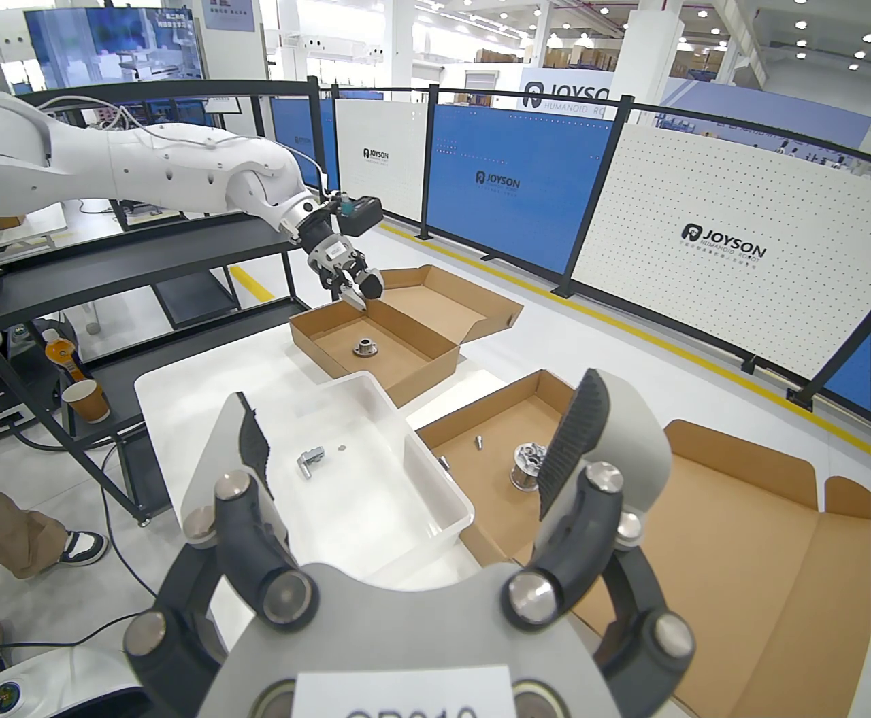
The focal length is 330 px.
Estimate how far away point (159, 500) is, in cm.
92.1
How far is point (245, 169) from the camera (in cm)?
43.9
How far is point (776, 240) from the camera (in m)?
1.327
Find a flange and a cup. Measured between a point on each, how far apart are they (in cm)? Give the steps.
Flange: pixel (367, 349), depth ≈ 68.9 cm
Cup: pixel (84, 400), depth ≈ 71.7 cm
Gap in the image plane ≈ 66.9 cm
Depth gap = 71.7 − 68.9 = 2.8 cm
Distance = √(gap in the image plane² + depth gap²) = √(66.9² + 2.8²) = 67.0 cm
